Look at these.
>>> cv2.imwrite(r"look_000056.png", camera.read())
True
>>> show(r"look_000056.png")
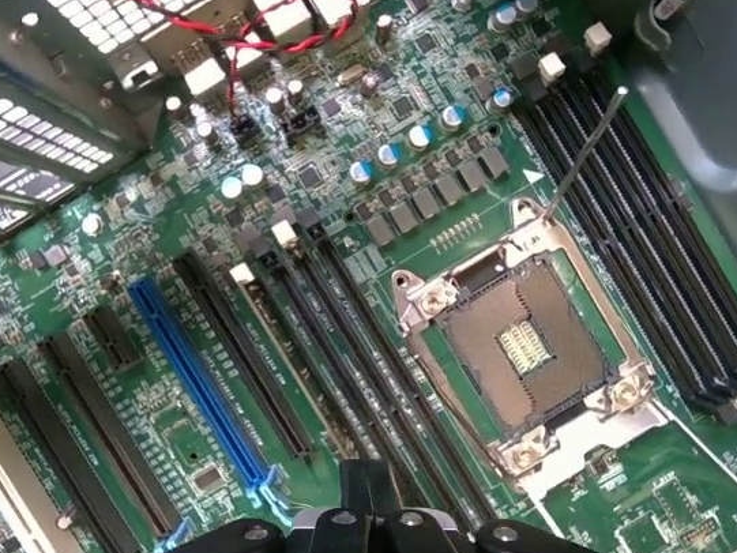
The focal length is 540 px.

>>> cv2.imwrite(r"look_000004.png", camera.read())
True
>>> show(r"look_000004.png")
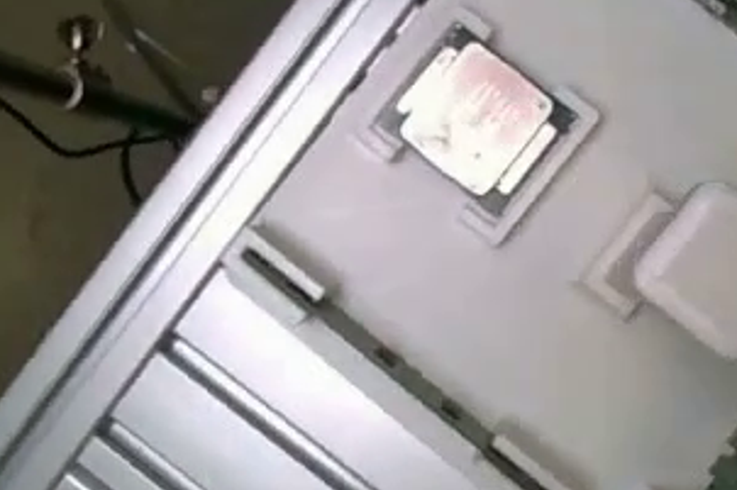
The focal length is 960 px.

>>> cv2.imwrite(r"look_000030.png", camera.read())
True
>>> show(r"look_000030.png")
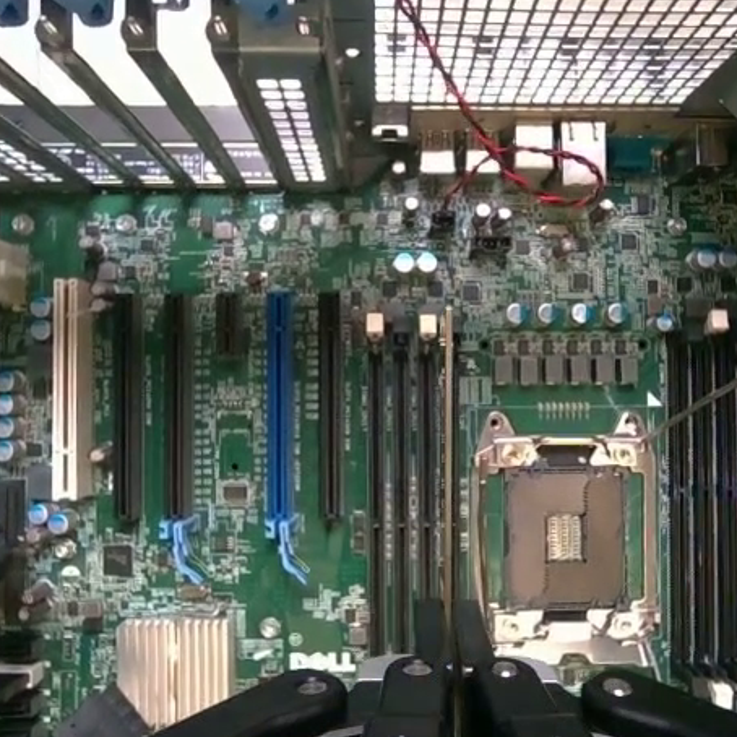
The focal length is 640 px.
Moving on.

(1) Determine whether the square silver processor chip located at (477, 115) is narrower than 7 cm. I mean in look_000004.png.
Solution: Yes.
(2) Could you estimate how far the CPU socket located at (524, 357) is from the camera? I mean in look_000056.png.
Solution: In camera coordinates, the CPU socket located at (524, 357) has a depth of 21 cm.
